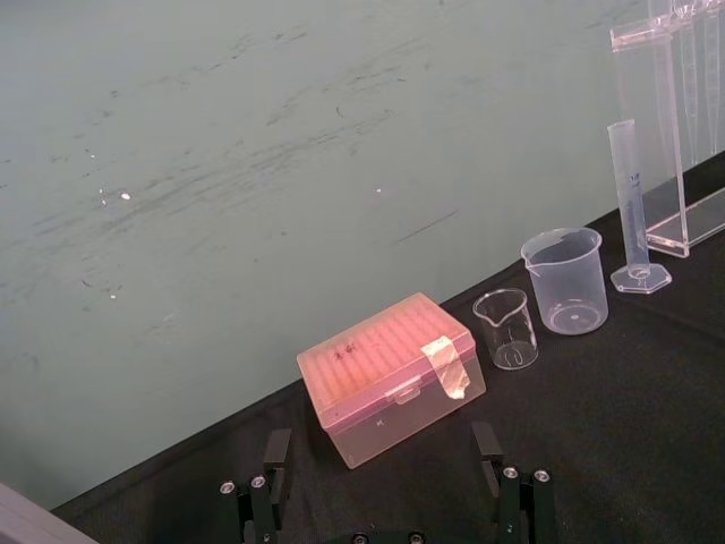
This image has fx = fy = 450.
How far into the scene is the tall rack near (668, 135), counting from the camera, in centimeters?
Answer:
~32.3 cm
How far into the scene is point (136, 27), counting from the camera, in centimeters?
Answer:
~52.2 cm
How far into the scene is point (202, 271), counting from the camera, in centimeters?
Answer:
~62.6 cm
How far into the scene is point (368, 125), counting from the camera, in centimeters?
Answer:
~62.8 cm
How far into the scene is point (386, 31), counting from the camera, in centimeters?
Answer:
~59.8 cm
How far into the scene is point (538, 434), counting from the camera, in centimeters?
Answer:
~28.0 cm
